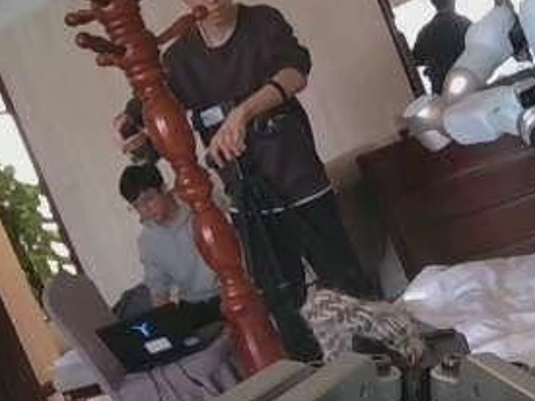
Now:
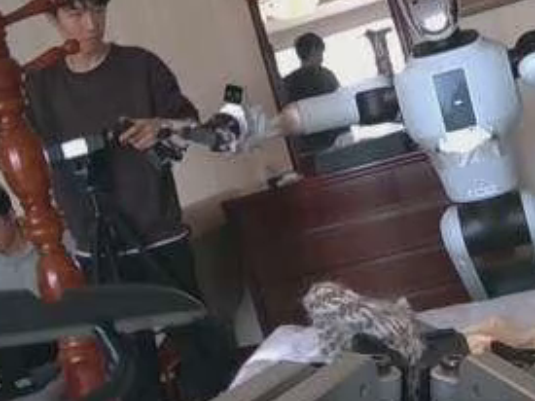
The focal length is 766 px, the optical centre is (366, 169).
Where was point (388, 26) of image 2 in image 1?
out of view
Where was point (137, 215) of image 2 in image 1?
[278, 175]
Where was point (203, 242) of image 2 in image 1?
[344, 196]
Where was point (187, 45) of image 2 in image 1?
[307, 8]
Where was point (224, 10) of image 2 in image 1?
out of view
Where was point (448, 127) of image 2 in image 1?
out of view
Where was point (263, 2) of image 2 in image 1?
out of view
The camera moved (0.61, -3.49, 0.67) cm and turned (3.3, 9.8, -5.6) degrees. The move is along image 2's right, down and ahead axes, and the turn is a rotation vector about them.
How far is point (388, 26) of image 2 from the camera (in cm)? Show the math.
Same point in image 1: out of view, so can't triangulate
Estimated depth ~ 358.0 cm
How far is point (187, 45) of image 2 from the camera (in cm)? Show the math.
Same point in image 1: (307, 8)
Lens distortion: small
With the camera's turn undone = (307, 8) rotated by (-3.3, -9.8, 5.6) degrees = (188, 38)
Disparity in y = 38 - 45 = -7 px, too small to triangulate
Estimated depth ~ 376.9 cm
